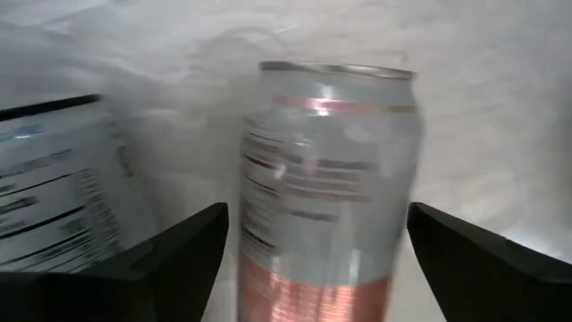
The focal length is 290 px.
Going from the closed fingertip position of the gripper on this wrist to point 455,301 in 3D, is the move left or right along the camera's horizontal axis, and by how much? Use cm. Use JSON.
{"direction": "right", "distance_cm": 3.6}

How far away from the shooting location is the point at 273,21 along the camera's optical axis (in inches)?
4.82

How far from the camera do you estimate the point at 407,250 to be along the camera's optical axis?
0.181 meters

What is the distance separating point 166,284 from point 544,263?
0.083m

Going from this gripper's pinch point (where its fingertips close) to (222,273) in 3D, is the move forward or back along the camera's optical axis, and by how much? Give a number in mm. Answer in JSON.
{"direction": "forward", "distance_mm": 51}

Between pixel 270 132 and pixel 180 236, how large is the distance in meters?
0.038

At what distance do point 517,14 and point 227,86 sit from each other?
14.8 centimetres

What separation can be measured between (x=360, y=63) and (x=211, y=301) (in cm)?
15.1

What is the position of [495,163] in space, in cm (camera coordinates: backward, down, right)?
(-17.2, -0.1, 12.4)

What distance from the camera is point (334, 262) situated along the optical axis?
0.086 m

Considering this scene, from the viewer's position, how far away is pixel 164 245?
70 mm

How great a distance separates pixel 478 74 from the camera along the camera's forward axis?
150mm

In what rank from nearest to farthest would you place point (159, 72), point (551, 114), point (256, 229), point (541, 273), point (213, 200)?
point (541, 273)
point (256, 229)
point (159, 72)
point (213, 200)
point (551, 114)

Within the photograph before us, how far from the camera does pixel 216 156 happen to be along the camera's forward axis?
0.139 m

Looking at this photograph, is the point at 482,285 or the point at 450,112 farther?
the point at 450,112

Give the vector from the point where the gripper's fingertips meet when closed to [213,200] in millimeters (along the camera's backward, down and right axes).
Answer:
(-36, -1, -48)

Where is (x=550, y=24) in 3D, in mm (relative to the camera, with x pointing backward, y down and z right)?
(-149, -72, 136)

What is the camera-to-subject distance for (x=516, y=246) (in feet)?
0.234

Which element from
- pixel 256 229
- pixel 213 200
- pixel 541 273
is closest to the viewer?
pixel 541 273

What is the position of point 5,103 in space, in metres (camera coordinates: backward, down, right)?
(-0.112, -0.024, -0.110)

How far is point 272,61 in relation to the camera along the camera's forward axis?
0.420 feet

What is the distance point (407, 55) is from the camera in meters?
0.139

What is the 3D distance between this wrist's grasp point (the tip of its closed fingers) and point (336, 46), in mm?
76

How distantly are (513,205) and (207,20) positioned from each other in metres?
0.211

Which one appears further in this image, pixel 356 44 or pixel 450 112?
pixel 450 112

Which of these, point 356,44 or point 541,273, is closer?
point 541,273

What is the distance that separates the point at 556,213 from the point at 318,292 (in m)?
0.210
